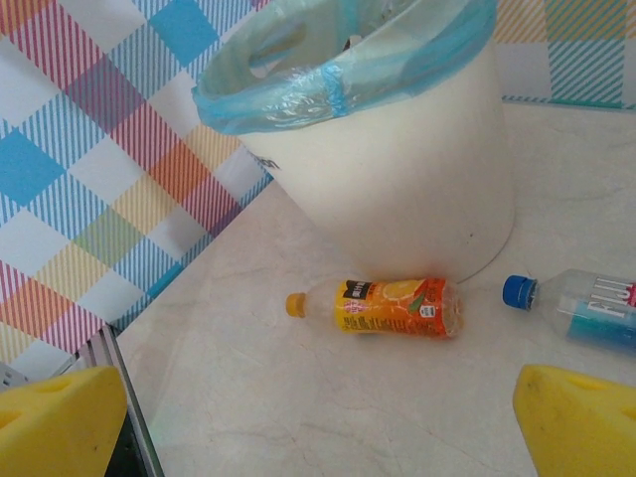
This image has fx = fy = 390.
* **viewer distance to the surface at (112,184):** 678 mm
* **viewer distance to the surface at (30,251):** 642 mm
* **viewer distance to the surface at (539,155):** 501 mm
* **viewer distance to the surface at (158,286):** 797 mm
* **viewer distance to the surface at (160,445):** 506 mm
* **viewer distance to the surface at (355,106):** 259 mm
